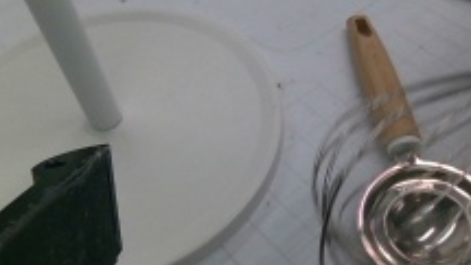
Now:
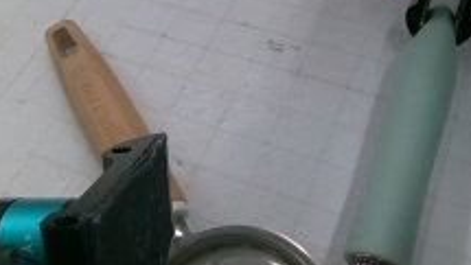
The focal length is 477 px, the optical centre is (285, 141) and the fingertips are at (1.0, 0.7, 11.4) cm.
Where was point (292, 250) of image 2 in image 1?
out of view
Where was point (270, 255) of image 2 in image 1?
[470, 195]
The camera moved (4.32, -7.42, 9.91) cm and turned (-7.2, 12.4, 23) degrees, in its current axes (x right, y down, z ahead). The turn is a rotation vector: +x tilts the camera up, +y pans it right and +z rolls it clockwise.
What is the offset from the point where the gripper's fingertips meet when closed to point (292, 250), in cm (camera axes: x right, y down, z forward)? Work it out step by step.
Same point in image 1: out of view, so can't triangulate
Depth ≈ 16.7 cm
Right of the camera = (x - centre x) * depth / focal length = (292 - 285) * 16.7 / 477 = 0.2 cm
Down from the camera = (y - centre y) * depth / focal length = (250 - 141) * 16.7 / 477 = 3.8 cm
From the fingertips = (right, down, depth) - fingertips = (0.2, 3.8, 16.7) - (1.0, 0.7, 11.4) = (-0.8, 3.1, 5.3) cm
Would closing now pinch that exact spot? no
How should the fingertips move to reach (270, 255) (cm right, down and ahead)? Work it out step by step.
Same point in image 1: (470, 195)
Lens distortion: small
With the camera's turn undone = (470, 195) rotated by (7.2, -12.4, -23) degrees = (356, 82)
Disparity in y = 82 - 255 = -173 px
Pixels from centre = 82 - 141 = -59 px
Depth = (focal length * move down - pixels from centre * move ahead) / disparity = (477 * (-7.42) - (-59) * 9.91) / (-173) = (-3539.34 - (-584.69)) / (-173) = -2954.65 / (-173) = 17.1 cm
Right of the camera = (x - centre x) * depth / focal length = (270 - 285) * 17.1 / 477 = -0.5 cm
Down from the camera = (y - centre y) * depth / focal length = (255 - 141) * 17.1 / 477 = 4.1 cm
From the fingertips = (right, down, depth) - fingertips = (-0.5, 4.1, 17.1) - (1.0, 0.7, 11.4) = (-1.5, 3.4, 5.7) cm
Would closing now pinch that exact spot? no
